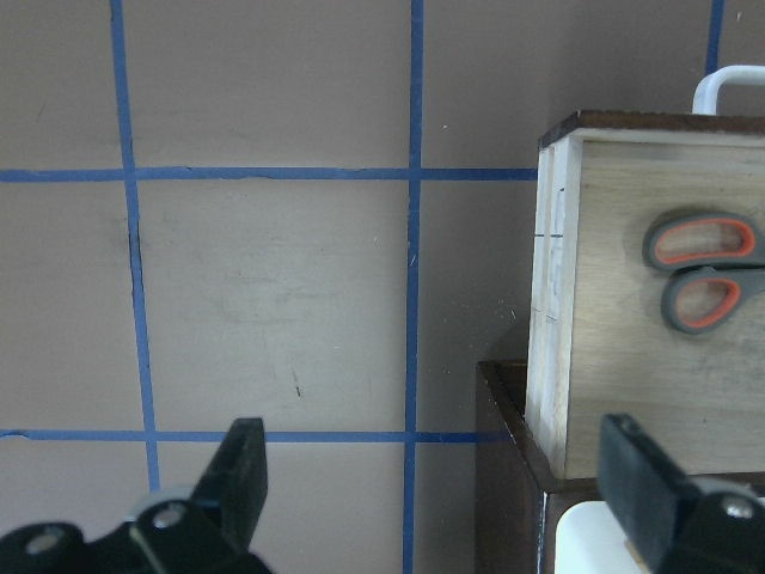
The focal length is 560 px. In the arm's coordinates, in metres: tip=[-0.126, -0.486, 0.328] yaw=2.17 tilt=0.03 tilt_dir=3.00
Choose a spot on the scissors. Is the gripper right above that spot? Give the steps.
Scissors: at (713, 251)
Spot straight below the gripper: (406, 260)
Error right in the image: about 0.199 m
Error up in the image: about 0.019 m
Image right, in the arm's axes = (cos(yaw), sin(yaw)) = (cos(2.17), sin(2.17)) = (-0.564, 0.826)
Image up, in the arm's axes = (-sin(yaw), cos(yaw)) = (-0.826, -0.564)
Move = error right * image right + error up * image up = 0.199 * (-0.564, 0.826) + 0.019 * (-0.826, -0.564) = (-0.128, 0.154) m
Target = tip + move = (-0.126, -0.486) + (-0.128, 0.154) = (-0.254, -0.332) m
Distance to move = sqrt((-0.128)^2 + 0.154^2) = 0.200 m
Lined up (within 0.02 m)? 0.200 >= 0.02, so no
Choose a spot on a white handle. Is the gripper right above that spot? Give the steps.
White handle: at (734, 74)
Spot straight below the gripper: (406, 260)
Error right in the image: about 0.186 m
Error up in the image: about 0.125 m
Image right, in the arm's axes = (cos(yaw), sin(yaw)) = (cos(2.17), sin(2.17)) = (-0.564, 0.826)
Image up, in the arm's axes = (-sin(yaw), cos(yaw)) = (-0.826, -0.564)
Move = error right * image right + error up * image up = 0.186 * (-0.564, 0.826) + 0.125 * (-0.826, -0.564) = (-0.208, 0.083) m
Target = tip + move = (-0.126, -0.486) + (-0.208, 0.083) = (-0.334, -0.403) m
Distance to move = sqrt((-0.208)^2 + 0.083^2) = 0.224 m
Lined up (within 0.02 m)? 0.224 >= 0.02, so no
